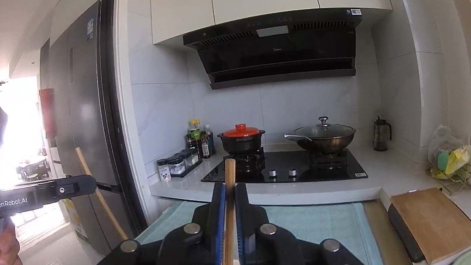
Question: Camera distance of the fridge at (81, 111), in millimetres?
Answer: It's about 976 mm away.

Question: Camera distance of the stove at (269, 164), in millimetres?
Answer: It's about 1046 mm away.

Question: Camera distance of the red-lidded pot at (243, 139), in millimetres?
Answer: It's about 990 mm away.

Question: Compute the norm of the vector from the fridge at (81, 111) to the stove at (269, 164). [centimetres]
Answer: Roughly 112.3 cm.

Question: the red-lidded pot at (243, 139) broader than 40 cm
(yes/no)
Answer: no

